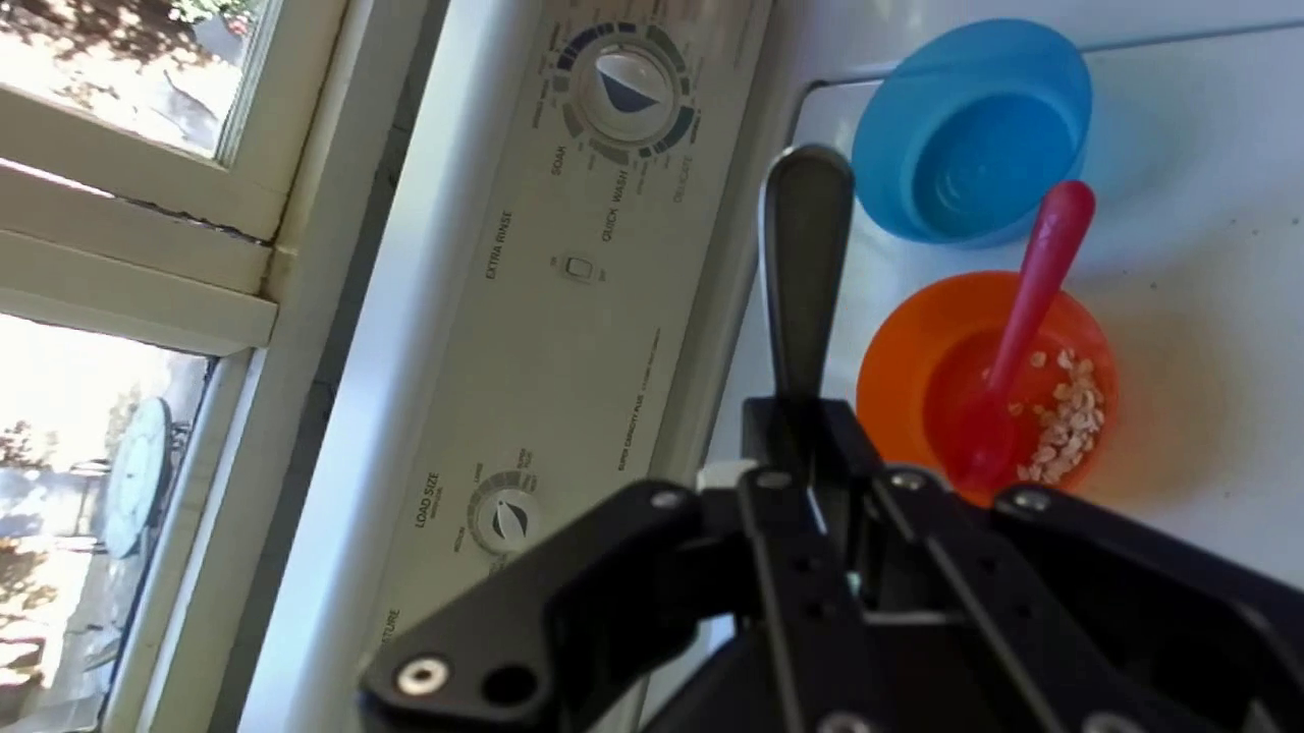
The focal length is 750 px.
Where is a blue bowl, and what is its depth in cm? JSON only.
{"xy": [971, 133], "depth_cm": 42.7}
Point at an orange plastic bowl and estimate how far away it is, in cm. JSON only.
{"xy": [930, 354], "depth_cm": 40.8}
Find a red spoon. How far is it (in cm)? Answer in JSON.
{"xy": [975, 451], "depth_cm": 38.7}
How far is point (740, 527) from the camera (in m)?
0.120
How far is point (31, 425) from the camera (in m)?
0.559
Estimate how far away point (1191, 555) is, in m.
0.107
